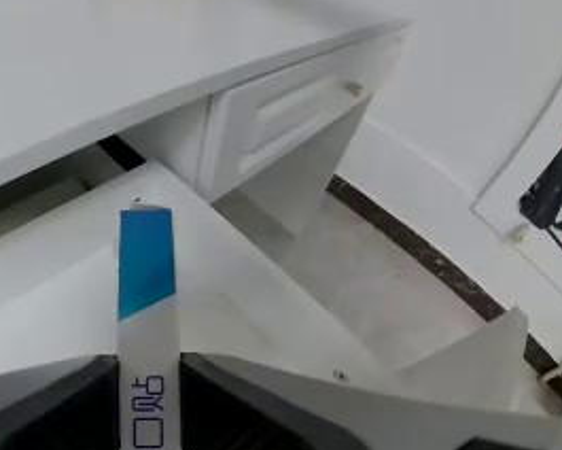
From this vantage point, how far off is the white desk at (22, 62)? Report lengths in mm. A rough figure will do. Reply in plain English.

The white desk at (22, 62) sits about 166 mm away.

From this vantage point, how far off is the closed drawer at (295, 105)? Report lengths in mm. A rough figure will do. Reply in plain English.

The closed drawer at (295, 105) sits about 371 mm away.

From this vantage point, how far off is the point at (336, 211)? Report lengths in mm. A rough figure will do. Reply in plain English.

The point at (336, 211) sits about 1336 mm away.

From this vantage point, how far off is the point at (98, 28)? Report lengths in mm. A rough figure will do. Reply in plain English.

The point at (98, 28) sits about 228 mm away.

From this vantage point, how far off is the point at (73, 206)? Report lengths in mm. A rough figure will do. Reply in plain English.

The point at (73, 206) sits about 246 mm away.

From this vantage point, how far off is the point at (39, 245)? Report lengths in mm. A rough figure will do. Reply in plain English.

The point at (39, 245) sits about 226 mm away.

